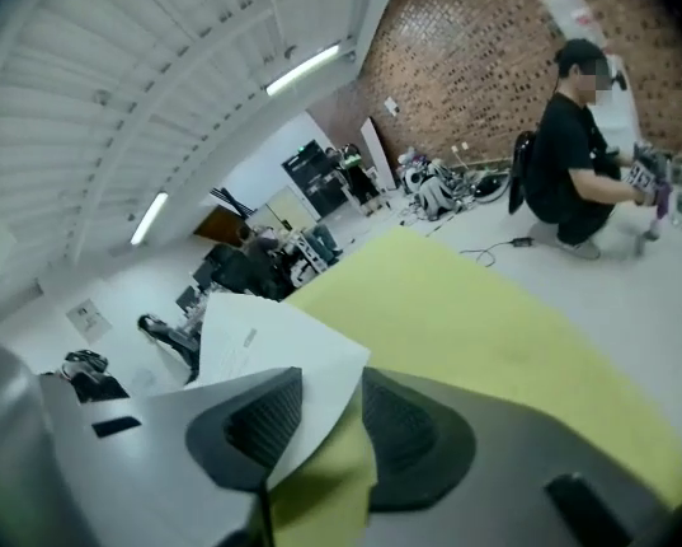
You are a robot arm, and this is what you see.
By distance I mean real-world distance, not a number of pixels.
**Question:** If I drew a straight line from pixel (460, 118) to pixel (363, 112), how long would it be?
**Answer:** ~262 centimetres

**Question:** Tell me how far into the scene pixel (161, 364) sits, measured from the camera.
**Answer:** ~213 centimetres

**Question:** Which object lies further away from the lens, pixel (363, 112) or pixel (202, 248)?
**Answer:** Pixel (202, 248)

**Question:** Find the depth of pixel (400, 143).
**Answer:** ~348 centimetres

